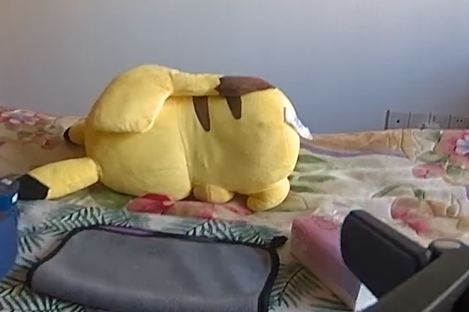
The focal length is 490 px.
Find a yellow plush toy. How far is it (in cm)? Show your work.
Location: (173, 133)
Endpoints: (163, 194), (169, 69)
Size in pixels = √((169 - 163)² + (194 - 69)²) = 125 px
Real size ≈ 21.9 cm
Distance = focal length · real size / size in pixels = 490 · 21.9 / 125 = 85.8 cm
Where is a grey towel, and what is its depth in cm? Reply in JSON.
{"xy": [147, 273], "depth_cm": 59.1}
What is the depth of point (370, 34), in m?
1.693
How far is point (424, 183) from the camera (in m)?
0.861
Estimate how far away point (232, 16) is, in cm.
181.0
